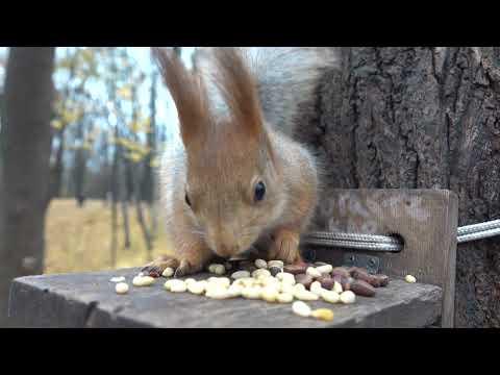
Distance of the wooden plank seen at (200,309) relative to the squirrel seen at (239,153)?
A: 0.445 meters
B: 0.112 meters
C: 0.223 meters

B

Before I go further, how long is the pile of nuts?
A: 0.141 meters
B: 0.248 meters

A

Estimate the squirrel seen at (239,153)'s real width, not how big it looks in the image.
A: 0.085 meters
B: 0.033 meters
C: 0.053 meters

A

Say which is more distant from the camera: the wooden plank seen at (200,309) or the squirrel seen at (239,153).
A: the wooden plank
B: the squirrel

B

